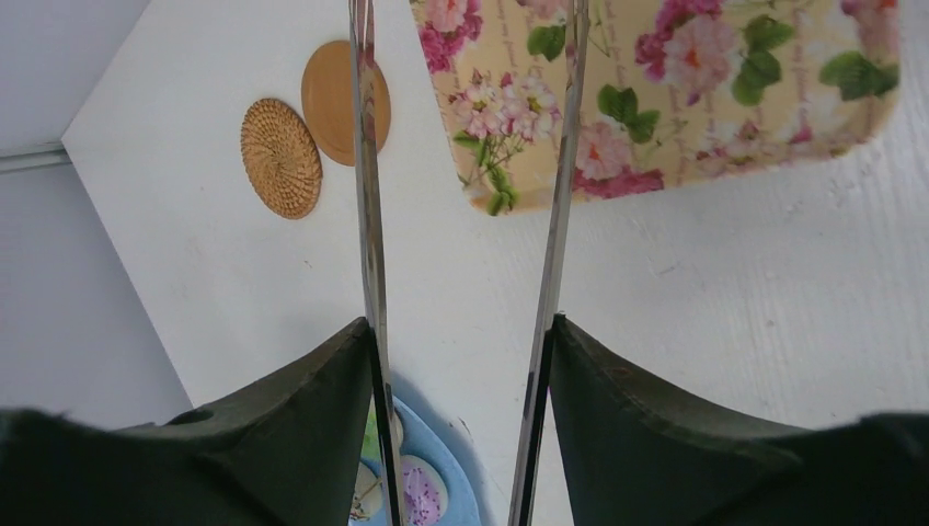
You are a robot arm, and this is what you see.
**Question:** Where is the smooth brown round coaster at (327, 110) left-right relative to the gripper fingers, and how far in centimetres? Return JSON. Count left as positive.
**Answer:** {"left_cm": 10.7}

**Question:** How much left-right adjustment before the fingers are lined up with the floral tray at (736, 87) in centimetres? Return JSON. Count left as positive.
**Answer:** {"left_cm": -12.8}

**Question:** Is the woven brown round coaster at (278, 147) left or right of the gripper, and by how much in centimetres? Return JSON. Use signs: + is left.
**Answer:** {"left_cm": 16.4}

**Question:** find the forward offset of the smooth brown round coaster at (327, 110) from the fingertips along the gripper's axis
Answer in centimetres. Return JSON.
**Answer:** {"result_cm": 24.8}

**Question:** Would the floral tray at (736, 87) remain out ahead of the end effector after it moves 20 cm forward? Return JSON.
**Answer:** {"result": false}

